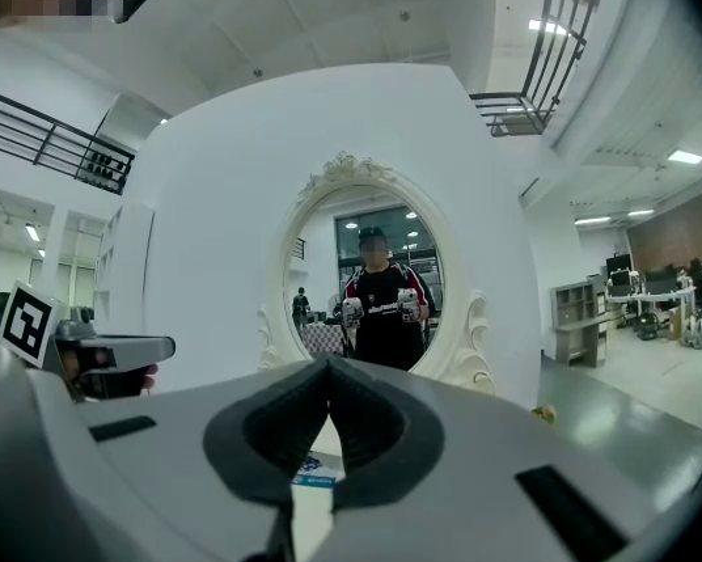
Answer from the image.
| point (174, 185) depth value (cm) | 94.0 |
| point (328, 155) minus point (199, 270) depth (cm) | -15.8 |
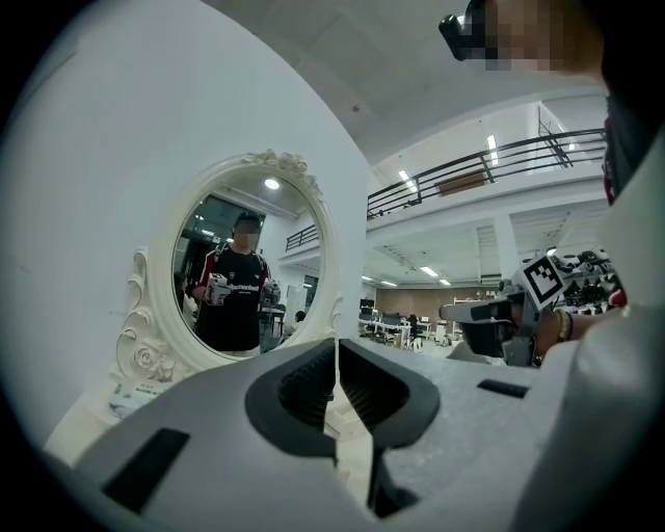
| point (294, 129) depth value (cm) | 51.3 |
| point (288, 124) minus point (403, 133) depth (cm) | -252.3 |
